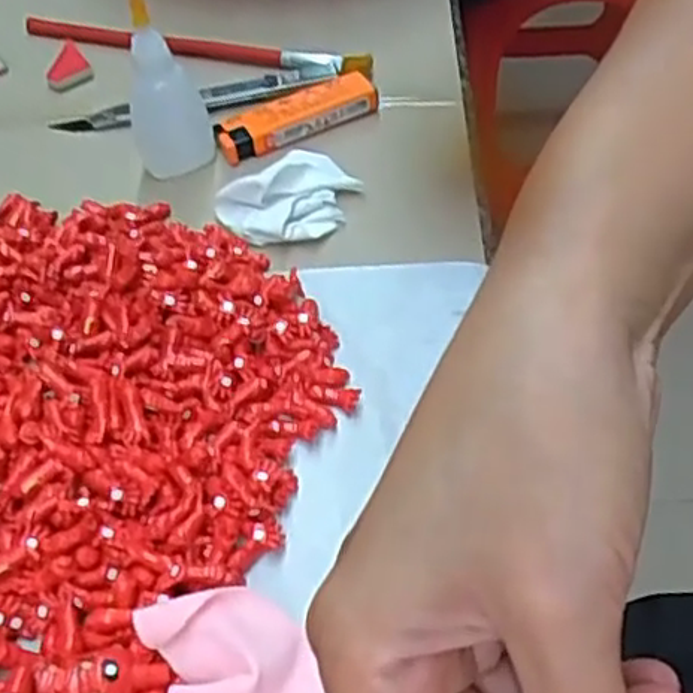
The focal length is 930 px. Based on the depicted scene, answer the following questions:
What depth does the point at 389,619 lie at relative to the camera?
6.28 inches

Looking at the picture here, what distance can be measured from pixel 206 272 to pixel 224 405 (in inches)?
2.44

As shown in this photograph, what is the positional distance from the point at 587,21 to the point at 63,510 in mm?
1396

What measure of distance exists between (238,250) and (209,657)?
0.18m

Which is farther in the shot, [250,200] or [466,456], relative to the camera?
[250,200]

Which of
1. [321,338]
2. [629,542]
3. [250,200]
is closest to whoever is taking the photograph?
[629,542]

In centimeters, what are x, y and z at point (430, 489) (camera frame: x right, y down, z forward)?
(1.5, 2.5, 16.0)

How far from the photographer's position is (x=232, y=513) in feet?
1.01

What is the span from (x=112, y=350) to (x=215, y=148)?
0.441ft

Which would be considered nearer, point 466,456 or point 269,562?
point 466,456

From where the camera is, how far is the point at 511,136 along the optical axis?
58.34 inches

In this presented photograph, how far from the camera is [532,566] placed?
15.2 centimetres

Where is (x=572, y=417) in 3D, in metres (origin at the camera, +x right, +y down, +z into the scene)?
(0.039, 0.012, 0.156)

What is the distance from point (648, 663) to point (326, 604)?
70 mm

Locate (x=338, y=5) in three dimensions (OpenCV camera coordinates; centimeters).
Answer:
(-0.3, -20.7, 57.8)

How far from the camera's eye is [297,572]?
0.31m

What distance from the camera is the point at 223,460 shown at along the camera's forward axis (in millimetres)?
325

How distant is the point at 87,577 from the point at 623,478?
19.9 cm

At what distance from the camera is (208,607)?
0.28 metres

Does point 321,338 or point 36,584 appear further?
point 321,338

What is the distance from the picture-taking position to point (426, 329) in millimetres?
369

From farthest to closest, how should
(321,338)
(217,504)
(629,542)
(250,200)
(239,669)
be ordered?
(250,200) → (321,338) → (217,504) → (239,669) → (629,542)

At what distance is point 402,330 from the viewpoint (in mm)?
371
